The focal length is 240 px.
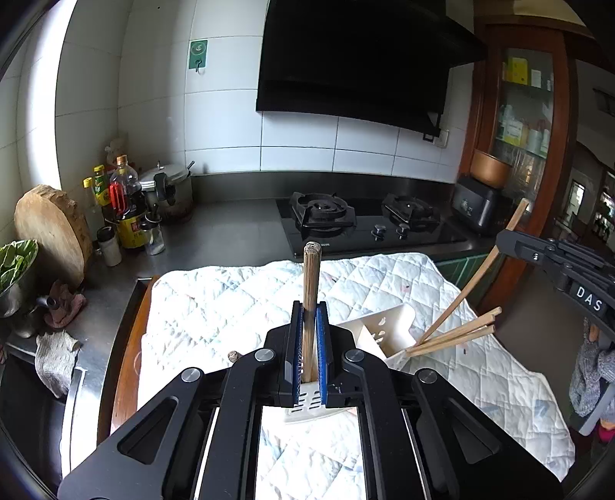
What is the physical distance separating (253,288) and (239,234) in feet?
0.941

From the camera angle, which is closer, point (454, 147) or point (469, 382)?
point (469, 382)

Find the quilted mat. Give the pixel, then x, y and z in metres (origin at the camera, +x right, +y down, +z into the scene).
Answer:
(231,304), at (-0.158, 0.112, 0.449)

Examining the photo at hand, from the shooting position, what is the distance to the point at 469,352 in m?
0.367

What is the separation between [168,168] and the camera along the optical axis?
704mm

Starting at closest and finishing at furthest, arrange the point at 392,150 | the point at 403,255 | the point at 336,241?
the point at 403,255
the point at 336,241
the point at 392,150

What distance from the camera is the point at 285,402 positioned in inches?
2.59

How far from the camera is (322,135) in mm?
946

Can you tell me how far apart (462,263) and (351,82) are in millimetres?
851

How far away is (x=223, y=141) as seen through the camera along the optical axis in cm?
85.4

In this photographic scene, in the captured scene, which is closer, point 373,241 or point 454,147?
point 373,241

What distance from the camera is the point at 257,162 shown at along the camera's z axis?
3.088ft

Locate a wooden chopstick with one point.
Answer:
(310, 292)

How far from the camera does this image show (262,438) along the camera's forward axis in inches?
9.34

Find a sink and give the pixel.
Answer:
(39, 404)

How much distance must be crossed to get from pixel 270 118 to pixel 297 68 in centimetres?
24.1

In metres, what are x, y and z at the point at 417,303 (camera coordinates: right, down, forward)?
(0.243, 0.124, 0.491)

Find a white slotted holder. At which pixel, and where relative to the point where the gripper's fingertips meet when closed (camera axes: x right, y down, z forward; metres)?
[308, 404], offset (-0.002, 0.145, 0.101)

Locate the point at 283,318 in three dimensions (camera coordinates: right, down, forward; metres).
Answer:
(-0.049, 0.131, 0.431)

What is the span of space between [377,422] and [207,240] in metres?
0.719

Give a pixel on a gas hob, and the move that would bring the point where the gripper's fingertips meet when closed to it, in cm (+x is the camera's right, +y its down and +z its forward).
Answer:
(365, 223), offset (21.2, -13.0, 75.6)

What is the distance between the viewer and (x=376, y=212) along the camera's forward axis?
3.237 ft

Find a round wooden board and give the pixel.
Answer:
(54, 235)
